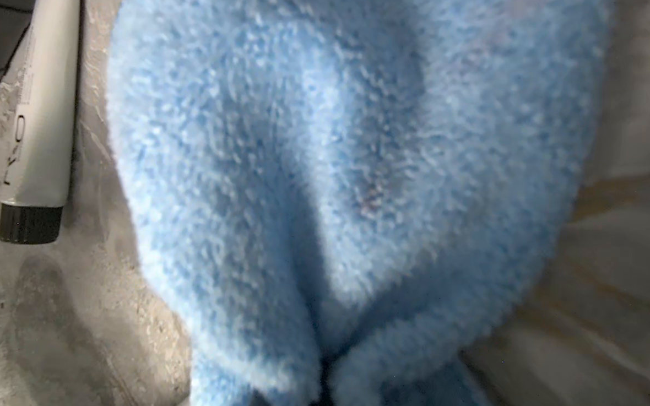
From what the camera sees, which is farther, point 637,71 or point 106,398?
point 106,398

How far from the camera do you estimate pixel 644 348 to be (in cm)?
6.8

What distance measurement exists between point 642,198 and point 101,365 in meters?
0.22

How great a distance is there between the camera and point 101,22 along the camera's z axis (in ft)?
0.53

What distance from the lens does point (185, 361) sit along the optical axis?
0.14 metres

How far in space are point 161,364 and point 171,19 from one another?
0.440 feet

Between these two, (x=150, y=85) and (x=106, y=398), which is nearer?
(x=150, y=85)

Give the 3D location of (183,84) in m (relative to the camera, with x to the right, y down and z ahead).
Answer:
(-0.026, -0.020, 0.064)

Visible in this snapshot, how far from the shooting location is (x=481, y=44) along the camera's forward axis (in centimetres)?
6.4

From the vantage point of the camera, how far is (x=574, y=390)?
75 millimetres

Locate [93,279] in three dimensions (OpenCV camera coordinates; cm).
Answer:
(-11.7, 3.5, 18.1)

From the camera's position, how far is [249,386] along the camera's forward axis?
7.9 cm

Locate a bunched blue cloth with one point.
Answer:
(355, 100)

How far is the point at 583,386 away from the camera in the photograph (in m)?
0.07

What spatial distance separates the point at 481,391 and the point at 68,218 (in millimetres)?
208

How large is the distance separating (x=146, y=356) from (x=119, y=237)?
50mm

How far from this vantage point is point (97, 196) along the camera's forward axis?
17.4 centimetres
